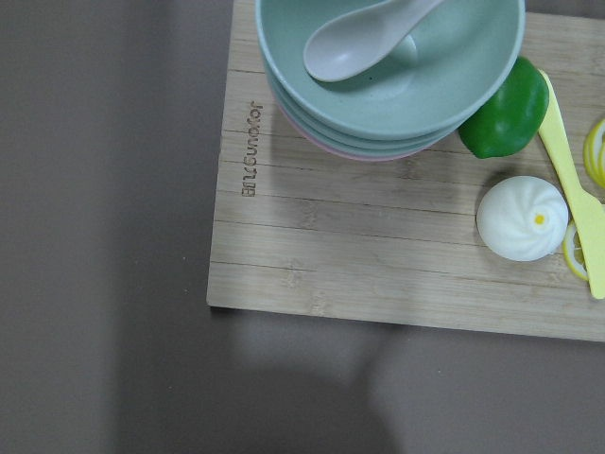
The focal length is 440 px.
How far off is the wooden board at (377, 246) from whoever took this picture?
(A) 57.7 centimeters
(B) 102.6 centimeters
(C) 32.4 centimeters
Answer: (C) 32.4 centimeters
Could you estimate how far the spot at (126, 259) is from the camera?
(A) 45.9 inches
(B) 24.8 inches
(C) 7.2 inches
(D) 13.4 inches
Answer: (D) 13.4 inches
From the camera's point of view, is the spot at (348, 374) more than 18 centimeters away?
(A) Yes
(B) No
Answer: (A) Yes
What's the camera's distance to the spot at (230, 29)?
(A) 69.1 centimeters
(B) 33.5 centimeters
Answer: (B) 33.5 centimeters
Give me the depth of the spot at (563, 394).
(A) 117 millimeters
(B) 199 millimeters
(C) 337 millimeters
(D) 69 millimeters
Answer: (C) 337 millimeters
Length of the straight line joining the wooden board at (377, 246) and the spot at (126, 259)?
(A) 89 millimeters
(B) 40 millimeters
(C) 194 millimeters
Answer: (C) 194 millimeters
